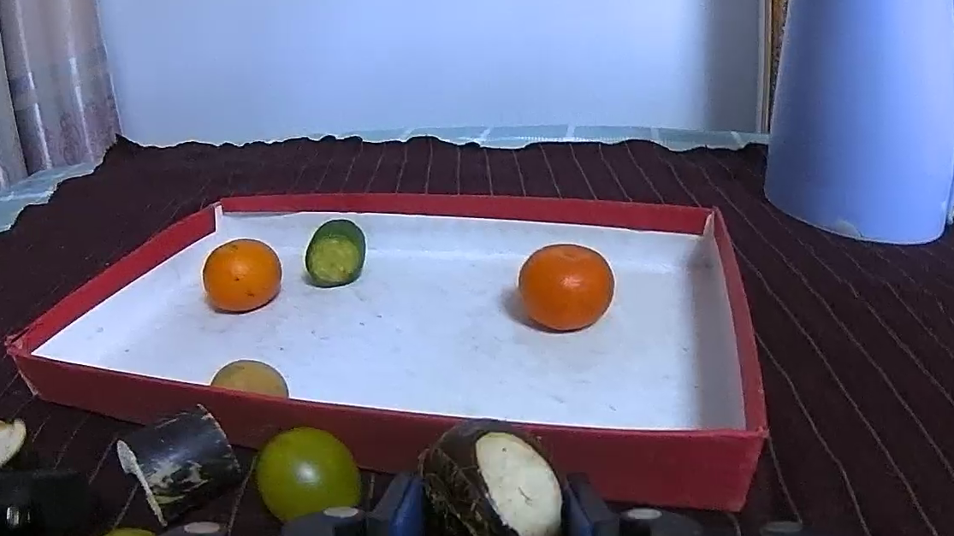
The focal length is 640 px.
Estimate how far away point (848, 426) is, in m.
0.212
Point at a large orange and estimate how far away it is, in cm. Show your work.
Location: (565, 283)
Edges: (518, 287), (613, 287)
Apparent span = 613 - 518 = 95 px
True span ≈ 4.2 cm
Distance from the camera = focal length · true span / apparent span = 640 · 4.2 / 95 = 28.3 cm
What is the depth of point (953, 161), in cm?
34.6
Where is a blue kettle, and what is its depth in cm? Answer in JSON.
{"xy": [875, 144], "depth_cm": 34.6}
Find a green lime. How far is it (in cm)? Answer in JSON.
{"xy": [305, 468], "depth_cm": 17.9}
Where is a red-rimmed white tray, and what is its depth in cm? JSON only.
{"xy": [647, 402], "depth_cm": 23.5}
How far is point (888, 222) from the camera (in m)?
0.360
